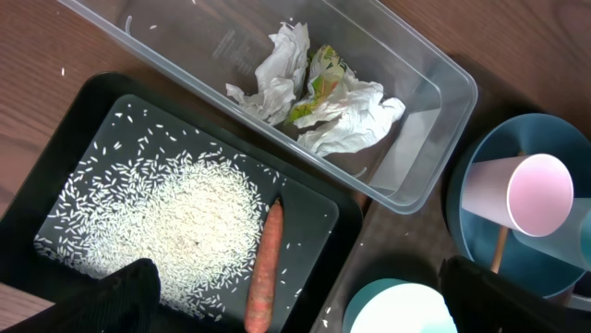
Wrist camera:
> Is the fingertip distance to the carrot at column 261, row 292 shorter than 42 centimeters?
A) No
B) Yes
B)
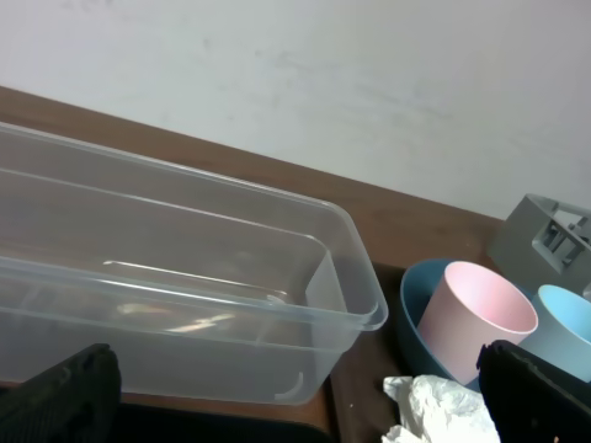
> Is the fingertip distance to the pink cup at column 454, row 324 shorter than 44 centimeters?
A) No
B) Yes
B)
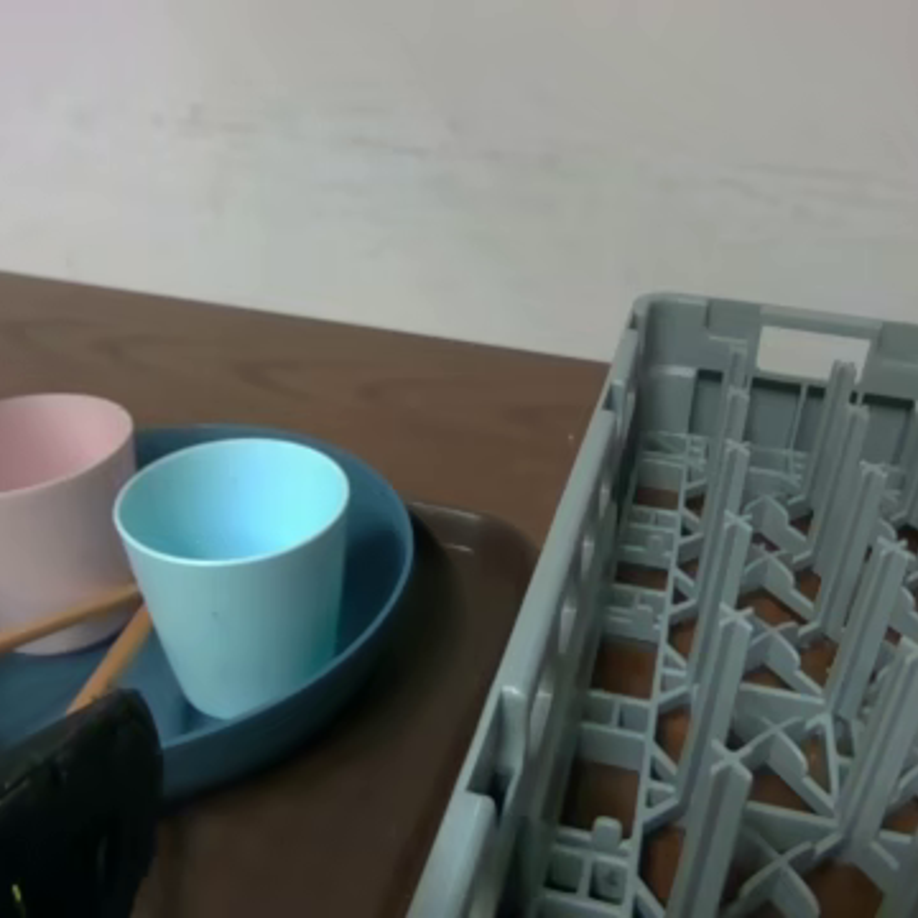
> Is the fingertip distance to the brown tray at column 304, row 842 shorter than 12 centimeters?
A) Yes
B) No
B)
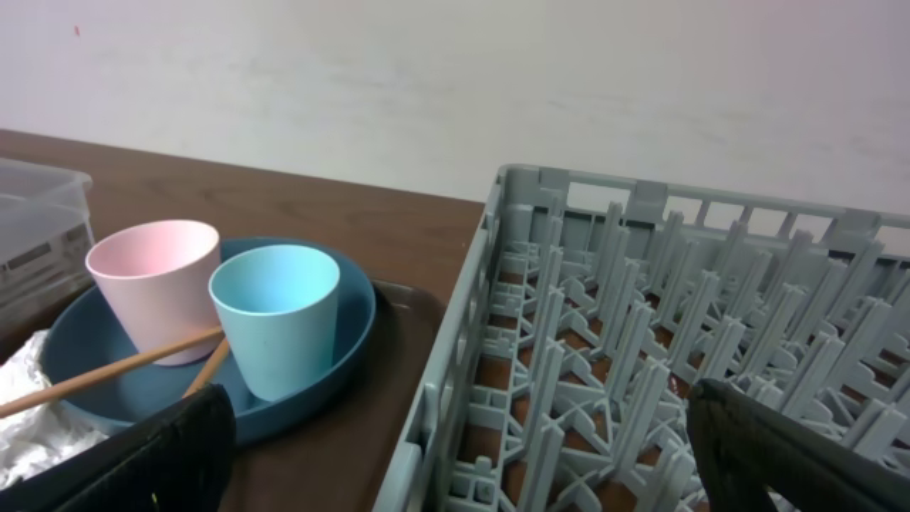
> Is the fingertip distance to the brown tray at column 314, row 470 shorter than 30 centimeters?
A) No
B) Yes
B)
